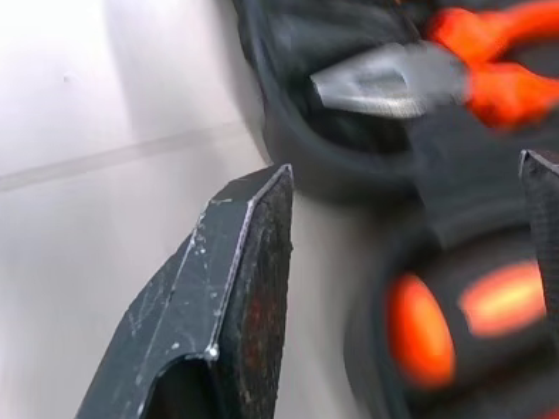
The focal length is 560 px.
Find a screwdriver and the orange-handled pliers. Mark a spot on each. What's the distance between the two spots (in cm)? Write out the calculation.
Screwdriver: pixel (461, 321), depth ≈ 13.4 cm
Orange-handled pliers: pixel (397, 80), depth ≈ 17.2 cm
Offset across the image ≈ 6.4 cm
Depth offset = 17.2 − 13.4 = 3.8 cm
Straight-line distance = √(offset across the image² + depth offset²) = √(6.4² + 3.8²) = 7.4 cm
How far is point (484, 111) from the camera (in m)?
0.182
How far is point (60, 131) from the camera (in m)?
0.156
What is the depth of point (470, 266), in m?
0.143
